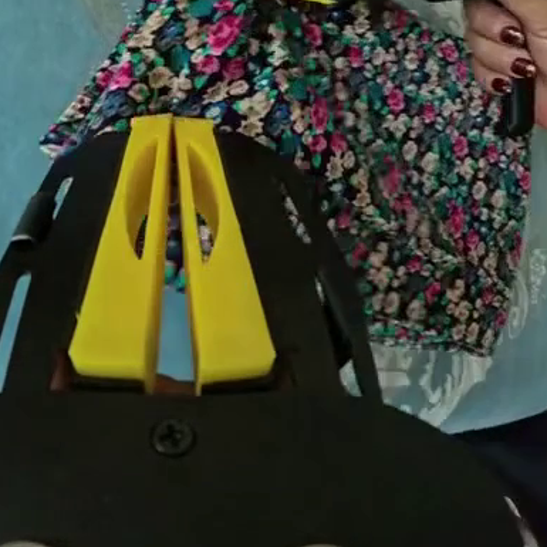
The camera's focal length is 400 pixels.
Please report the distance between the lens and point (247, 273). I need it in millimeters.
82 millimeters.
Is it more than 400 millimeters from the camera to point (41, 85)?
Nope.
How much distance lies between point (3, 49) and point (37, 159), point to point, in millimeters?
70 millimeters.
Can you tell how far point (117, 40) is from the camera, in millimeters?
190 millimeters.
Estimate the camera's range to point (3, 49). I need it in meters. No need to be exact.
0.16 meters.
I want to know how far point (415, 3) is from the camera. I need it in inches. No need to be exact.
11 inches.
